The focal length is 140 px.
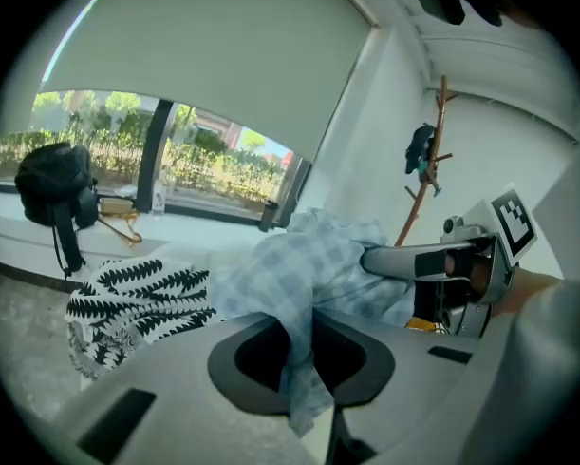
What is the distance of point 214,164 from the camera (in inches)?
29.48

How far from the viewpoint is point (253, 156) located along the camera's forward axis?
846 millimetres

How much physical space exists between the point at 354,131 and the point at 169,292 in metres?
1.12

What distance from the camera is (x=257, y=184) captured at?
3.122 feet

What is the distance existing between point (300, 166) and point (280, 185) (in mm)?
200

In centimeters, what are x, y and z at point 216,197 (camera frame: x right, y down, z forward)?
(-45.9, -22.4, 84.1)

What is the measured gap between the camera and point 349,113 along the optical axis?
2.462ft

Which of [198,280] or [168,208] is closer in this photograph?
[198,280]

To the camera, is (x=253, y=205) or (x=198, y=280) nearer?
(x=198, y=280)

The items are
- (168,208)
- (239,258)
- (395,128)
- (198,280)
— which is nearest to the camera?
(198,280)

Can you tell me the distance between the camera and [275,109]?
2.086ft

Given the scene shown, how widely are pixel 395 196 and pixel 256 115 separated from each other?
1475mm

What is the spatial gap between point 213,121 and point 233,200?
19.18 inches

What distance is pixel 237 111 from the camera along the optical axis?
0.56 m

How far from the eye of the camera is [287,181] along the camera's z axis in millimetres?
1045

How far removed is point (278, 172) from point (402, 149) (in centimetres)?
130.9

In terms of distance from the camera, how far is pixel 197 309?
33.2 centimetres

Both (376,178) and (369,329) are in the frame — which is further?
(376,178)

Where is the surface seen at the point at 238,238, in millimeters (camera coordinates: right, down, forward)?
(-272, 29, 738)

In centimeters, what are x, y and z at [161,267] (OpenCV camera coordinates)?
(-35.4, 9.4, 31.5)

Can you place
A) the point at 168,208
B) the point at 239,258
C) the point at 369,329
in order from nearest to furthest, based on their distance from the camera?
the point at 369,329 → the point at 239,258 → the point at 168,208

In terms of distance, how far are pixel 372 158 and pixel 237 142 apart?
0.94 metres

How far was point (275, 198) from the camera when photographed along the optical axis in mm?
1060
